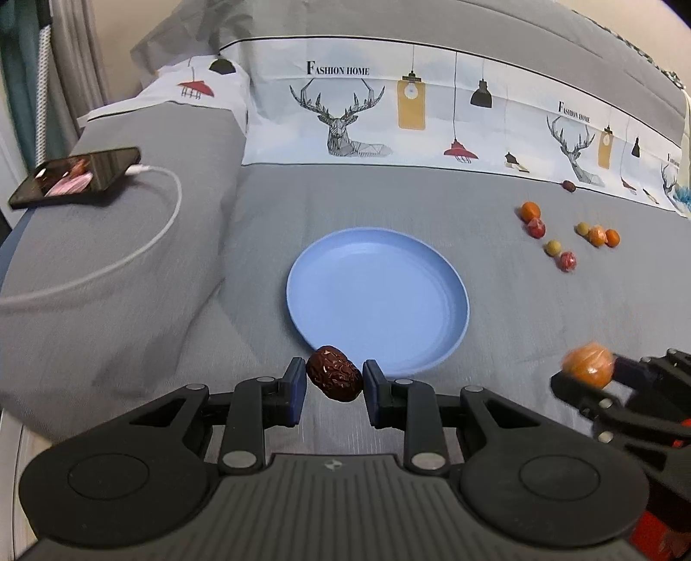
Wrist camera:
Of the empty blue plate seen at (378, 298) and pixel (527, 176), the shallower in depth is the empty blue plate seen at (378, 298).
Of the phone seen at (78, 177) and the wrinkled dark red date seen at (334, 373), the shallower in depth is the wrinkled dark red date.
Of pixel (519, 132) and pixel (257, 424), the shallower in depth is pixel (257, 424).
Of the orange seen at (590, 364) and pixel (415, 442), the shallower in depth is pixel (415, 442).
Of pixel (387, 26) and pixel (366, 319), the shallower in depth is pixel (366, 319).
